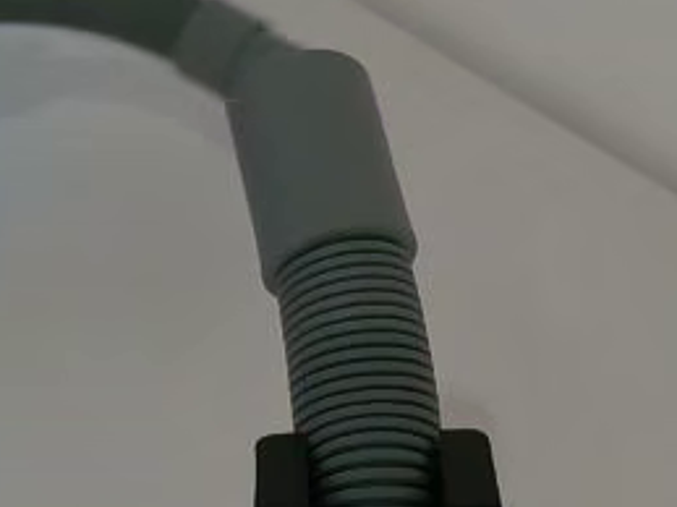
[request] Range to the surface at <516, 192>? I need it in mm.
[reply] about 365 mm
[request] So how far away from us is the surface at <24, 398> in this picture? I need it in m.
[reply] about 0.302 m
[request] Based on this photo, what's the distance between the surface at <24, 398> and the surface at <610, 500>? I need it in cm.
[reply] about 17.1 cm
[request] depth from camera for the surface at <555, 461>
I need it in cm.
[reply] about 28.7 cm
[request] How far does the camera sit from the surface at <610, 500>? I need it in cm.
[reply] about 27.7 cm
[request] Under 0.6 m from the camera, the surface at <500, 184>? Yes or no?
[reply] yes
